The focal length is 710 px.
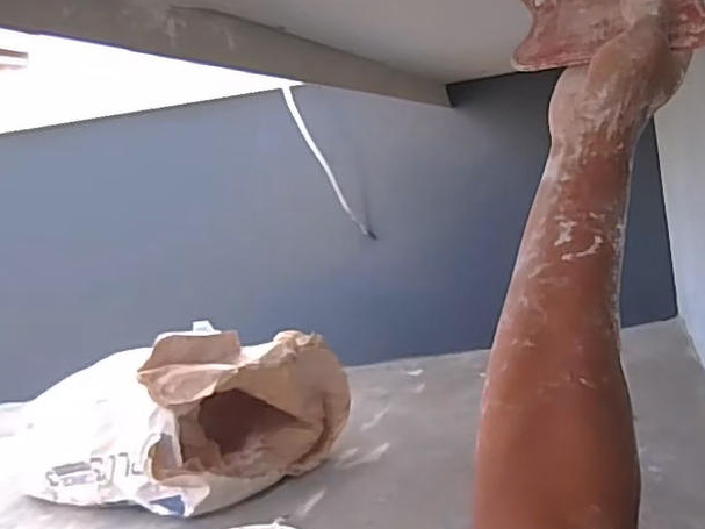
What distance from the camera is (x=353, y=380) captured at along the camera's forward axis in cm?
143.4

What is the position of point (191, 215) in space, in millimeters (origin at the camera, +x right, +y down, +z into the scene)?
(-380, -129, 1880)

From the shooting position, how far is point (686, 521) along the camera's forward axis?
0.68 metres

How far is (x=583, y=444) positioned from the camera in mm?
371

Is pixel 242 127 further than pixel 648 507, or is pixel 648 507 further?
pixel 242 127

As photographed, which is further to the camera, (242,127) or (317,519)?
(242,127)

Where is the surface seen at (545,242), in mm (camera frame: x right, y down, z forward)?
(113, -13, 406)

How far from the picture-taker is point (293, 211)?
1639mm

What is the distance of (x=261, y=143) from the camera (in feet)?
5.63

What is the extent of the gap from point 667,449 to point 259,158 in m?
1.16

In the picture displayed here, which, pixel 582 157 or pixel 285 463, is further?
pixel 285 463

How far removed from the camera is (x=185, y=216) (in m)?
1.88

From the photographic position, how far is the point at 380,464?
1054 mm

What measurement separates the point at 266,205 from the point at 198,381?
34.07 inches

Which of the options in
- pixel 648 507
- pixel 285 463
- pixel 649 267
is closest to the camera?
pixel 648 507

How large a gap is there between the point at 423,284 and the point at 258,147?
53.1 cm

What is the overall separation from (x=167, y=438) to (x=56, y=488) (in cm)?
30.3

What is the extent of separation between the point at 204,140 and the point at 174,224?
0.724 ft

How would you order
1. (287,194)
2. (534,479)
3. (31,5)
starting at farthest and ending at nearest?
(287,194)
(31,5)
(534,479)

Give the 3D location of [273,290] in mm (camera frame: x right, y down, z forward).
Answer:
(-163, 50, 1681)

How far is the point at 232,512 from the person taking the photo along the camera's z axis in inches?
40.09

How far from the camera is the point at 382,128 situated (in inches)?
55.32

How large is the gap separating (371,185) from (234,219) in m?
0.45
